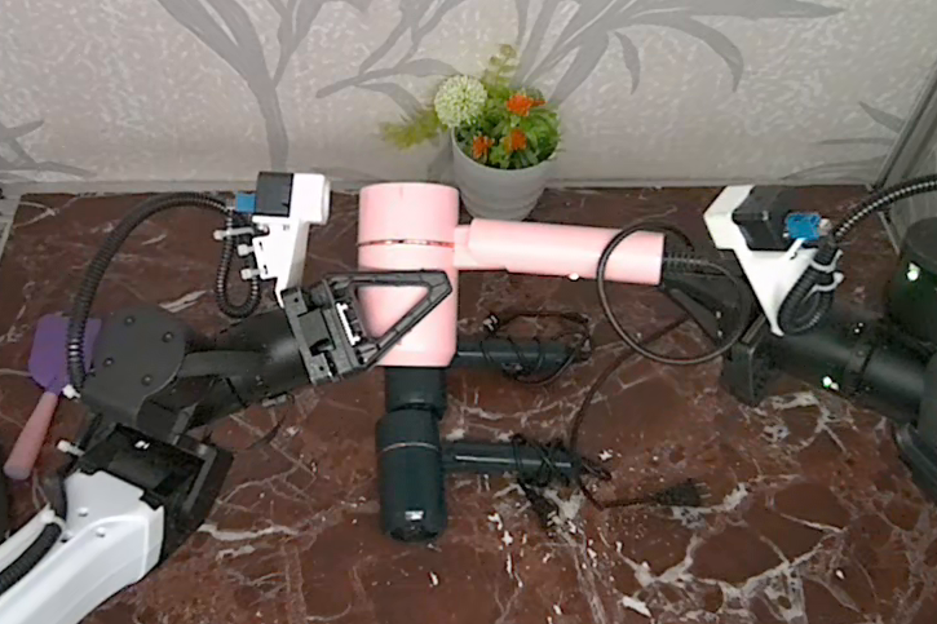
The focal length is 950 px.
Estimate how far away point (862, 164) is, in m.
1.251
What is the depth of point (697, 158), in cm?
124.8
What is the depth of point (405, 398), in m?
0.977
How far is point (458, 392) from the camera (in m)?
1.035
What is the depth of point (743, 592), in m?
0.896
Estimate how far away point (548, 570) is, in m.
0.913
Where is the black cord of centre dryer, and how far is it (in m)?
(493, 318), 1.081 m
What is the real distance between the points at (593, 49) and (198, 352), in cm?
72.1
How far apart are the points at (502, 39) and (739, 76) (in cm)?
30.0
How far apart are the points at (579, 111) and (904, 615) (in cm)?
65.2
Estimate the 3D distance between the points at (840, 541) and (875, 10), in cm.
59.3
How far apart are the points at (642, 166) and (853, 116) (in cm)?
26.2
